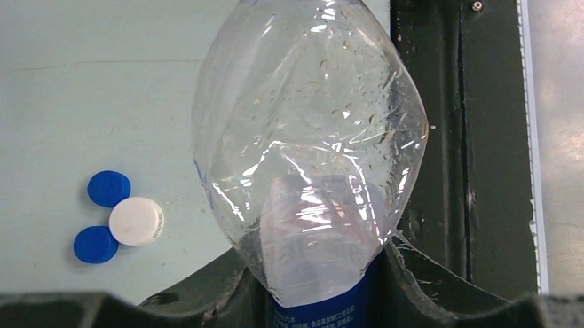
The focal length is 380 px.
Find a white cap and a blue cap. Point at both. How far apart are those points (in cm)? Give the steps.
White cap: at (137, 216), depth ≈ 30.6 cm
Blue cap: at (108, 189), depth ≈ 30.9 cm
Gap across the image ≈ 3.3 cm
Depth gap = 30.9 - 30.6 = 0.3 cm
Total distance = √(gap across the image² + depth gap²) = √(3.3² + 0.3²) = 3.3 cm
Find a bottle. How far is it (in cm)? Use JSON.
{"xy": [309, 127], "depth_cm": 8.8}
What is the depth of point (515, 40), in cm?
36.0
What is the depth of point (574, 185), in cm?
33.9
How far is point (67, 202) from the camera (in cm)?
31.3
